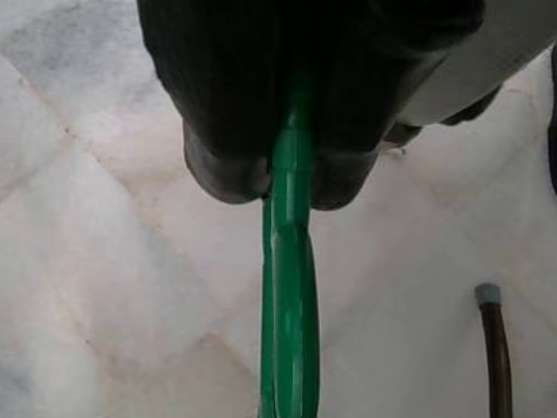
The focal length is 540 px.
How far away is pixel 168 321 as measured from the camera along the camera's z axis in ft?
1.994

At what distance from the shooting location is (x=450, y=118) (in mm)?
265

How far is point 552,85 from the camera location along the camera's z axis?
1.960 ft

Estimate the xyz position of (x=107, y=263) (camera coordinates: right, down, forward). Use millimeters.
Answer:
(-195, 62, 612)

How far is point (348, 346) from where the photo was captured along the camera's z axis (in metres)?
0.598

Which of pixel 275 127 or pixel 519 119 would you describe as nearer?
pixel 275 127

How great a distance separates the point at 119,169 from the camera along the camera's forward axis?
613mm

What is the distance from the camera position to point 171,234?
60.9 centimetres

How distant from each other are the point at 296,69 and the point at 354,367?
571 millimetres

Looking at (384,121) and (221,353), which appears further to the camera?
(221,353)

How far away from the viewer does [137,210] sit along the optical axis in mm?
611

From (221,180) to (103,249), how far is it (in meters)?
0.562

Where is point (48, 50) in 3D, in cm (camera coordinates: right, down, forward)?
(-26.2, -18.0, 61.5)

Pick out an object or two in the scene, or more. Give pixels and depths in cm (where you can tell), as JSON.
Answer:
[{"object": "green hanger", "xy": [294, 411]}, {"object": "brown metal leg", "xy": [496, 411], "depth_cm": 49.1}]

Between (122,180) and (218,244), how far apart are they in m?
0.131

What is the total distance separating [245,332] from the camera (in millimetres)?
604

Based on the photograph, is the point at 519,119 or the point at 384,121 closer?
the point at 384,121

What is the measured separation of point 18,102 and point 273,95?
2.078ft
